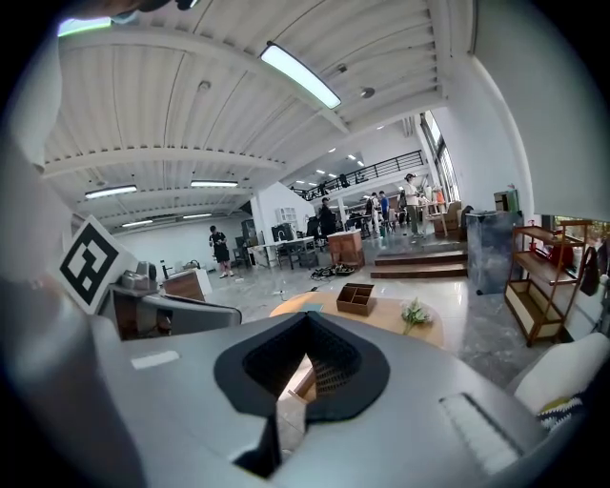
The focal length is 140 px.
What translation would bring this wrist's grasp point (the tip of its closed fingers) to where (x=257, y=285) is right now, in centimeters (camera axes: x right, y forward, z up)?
(-107.3, 288.6, -91.0)

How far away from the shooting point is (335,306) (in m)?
0.854

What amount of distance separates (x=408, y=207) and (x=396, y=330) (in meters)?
3.401

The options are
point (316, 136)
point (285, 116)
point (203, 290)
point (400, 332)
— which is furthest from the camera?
point (203, 290)

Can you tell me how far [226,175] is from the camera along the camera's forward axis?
3.312 metres

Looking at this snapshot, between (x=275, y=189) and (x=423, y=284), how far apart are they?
16.278 feet

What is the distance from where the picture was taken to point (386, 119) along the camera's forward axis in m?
1.812

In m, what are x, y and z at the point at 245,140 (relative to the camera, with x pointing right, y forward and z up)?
(-1.149, 2.237, 1.894)

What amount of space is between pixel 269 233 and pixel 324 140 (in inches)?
125.60

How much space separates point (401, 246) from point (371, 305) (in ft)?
8.264

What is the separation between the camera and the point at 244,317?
1.711 metres

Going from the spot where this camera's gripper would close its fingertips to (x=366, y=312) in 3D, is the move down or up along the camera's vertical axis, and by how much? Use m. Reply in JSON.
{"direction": "down", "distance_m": 0.317}

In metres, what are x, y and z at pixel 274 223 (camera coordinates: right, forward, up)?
(-1.096, 4.829, 0.628)

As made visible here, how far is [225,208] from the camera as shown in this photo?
4.776m

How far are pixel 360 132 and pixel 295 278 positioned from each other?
10.377ft

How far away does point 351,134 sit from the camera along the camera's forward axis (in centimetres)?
228.5

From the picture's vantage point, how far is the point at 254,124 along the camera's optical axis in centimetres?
189.5

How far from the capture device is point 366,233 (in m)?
4.616

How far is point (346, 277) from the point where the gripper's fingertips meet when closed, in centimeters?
246.2

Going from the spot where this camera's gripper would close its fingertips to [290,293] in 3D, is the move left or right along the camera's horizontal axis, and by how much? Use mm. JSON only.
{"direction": "left", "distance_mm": 268}

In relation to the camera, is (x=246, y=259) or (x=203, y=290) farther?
(x=246, y=259)

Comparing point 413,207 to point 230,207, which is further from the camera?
point 230,207

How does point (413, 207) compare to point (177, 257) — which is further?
point (177, 257)

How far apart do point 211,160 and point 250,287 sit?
2724mm

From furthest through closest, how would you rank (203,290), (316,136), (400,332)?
(203,290) > (316,136) > (400,332)

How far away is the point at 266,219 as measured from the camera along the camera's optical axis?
4597mm

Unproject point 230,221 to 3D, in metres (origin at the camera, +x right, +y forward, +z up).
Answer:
(-2.887, 4.998, 0.760)
